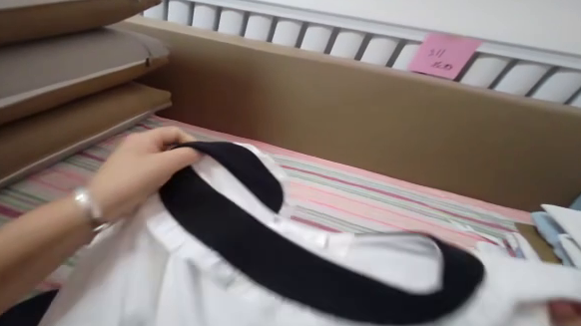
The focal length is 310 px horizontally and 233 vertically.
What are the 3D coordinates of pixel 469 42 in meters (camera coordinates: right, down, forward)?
(0.476, -0.437, 0.897)

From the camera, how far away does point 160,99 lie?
85.3 centimetres

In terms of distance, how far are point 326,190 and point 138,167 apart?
59.0cm

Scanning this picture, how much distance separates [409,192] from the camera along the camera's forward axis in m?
0.90

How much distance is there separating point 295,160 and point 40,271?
30.05 inches

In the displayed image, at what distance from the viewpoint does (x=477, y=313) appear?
227mm

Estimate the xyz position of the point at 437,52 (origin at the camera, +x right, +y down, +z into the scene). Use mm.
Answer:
(407, -415, 924)

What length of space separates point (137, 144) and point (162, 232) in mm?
94

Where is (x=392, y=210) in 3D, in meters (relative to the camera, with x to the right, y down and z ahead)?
(0.226, 0.140, 0.780)

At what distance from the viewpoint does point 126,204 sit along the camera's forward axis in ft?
0.73

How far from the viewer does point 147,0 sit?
0.61 meters

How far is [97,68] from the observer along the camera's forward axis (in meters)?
0.61

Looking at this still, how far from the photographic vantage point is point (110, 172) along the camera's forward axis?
216mm

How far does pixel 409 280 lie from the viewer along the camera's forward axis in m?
0.24

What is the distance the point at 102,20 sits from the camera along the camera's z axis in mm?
567
